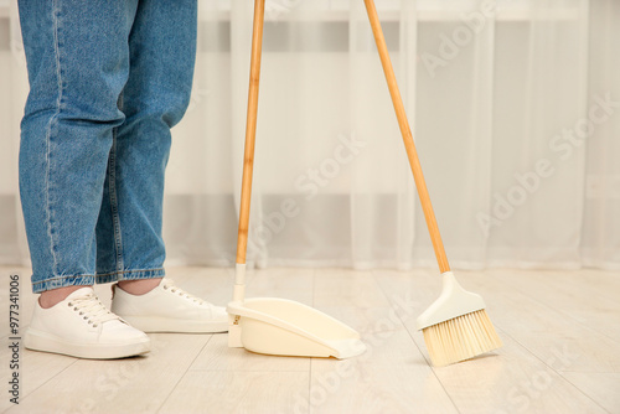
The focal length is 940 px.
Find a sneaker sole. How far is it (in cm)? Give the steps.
Pixel: (83, 348)
Edges: (24, 342), (148, 351)
Apparent size = √((148 - 24)² + (351 - 342)²) = 124 px
True size ≈ 25.2 cm
Depth = focal length · true size / apparent size = 940 · 25.2 / 124 = 191.0 cm
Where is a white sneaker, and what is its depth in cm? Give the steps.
Pixel: (83, 330)
Edges: (31, 322), (149, 340)
Apparent size = √((149 - 31)² + (340 - 322)²) = 119 px
True size ≈ 24.3 cm
Depth = focal length · true size / apparent size = 940 · 24.3 / 119 = 191.9 cm
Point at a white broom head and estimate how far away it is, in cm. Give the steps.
Pixel: (456, 325)
Edges: (447, 272), (464, 360)
Apparent size = √((464 - 447)² + (360 - 272)²) = 90 px
True size ≈ 17.7 cm
Depth = focal length · true size / apparent size = 940 · 17.7 / 90 = 184.9 cm
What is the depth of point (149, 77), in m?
2.158
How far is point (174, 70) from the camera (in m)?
2.181
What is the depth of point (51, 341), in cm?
194.1
